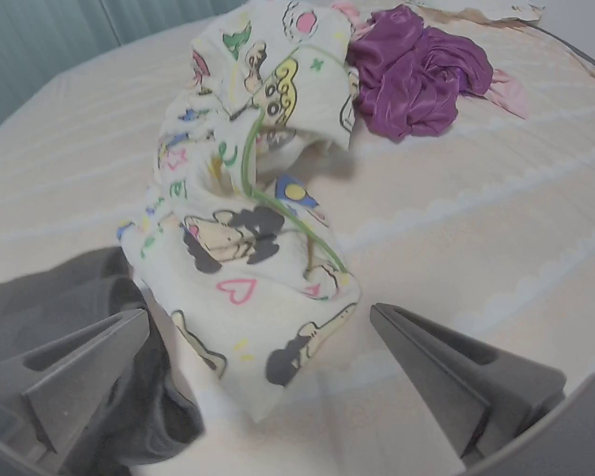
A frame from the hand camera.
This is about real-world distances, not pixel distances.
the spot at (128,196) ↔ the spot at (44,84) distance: 1909 mm.
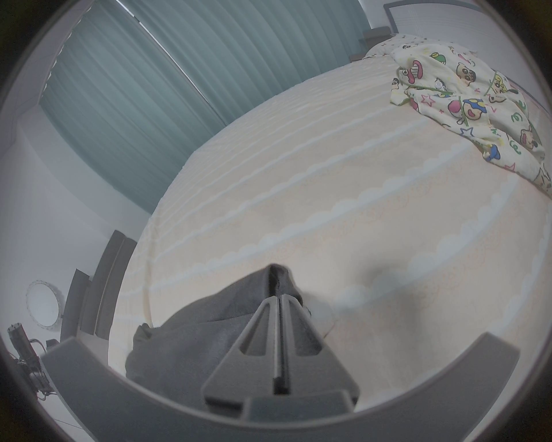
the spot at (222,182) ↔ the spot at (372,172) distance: 281 mm.
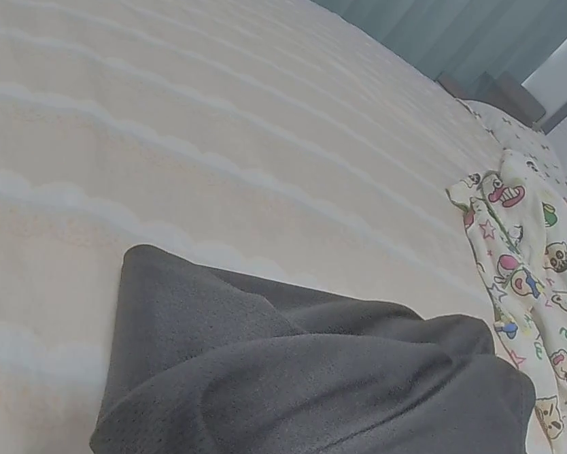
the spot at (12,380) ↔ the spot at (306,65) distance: 495 mm.
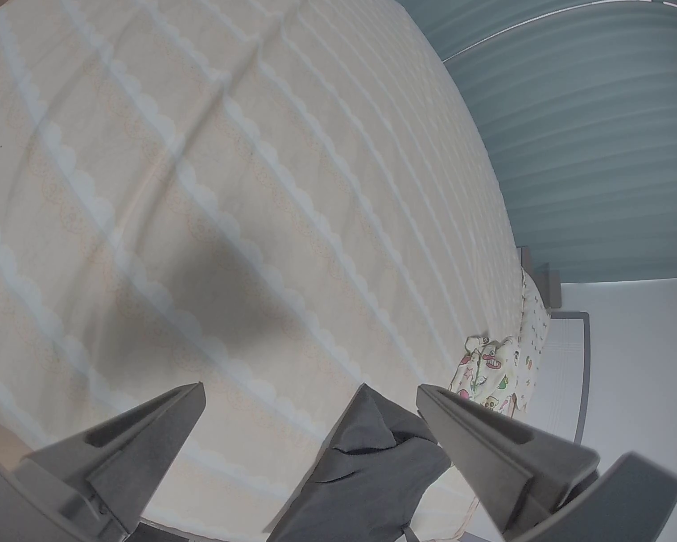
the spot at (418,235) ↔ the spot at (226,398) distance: 334 mm.
